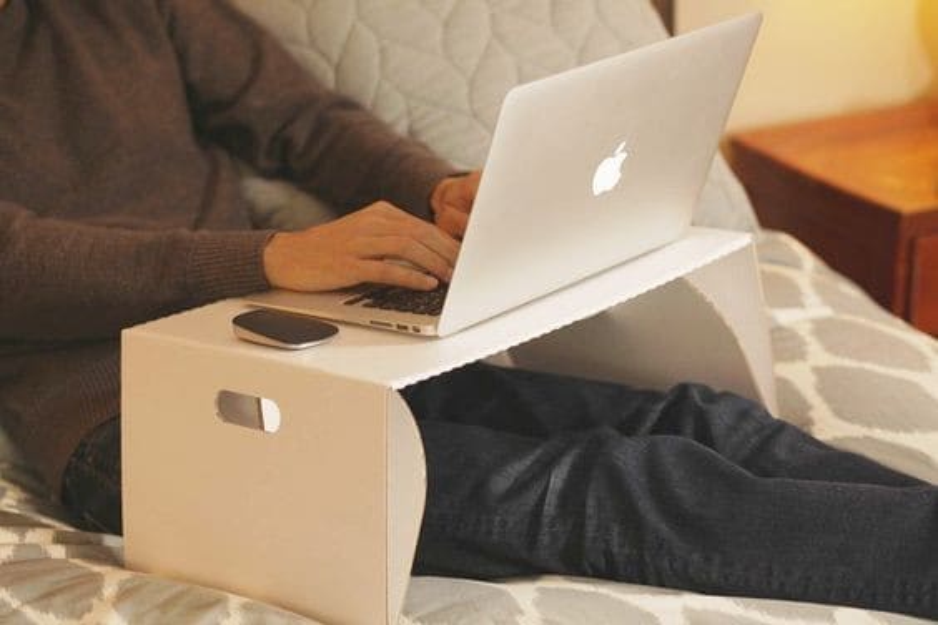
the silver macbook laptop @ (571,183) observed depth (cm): 172
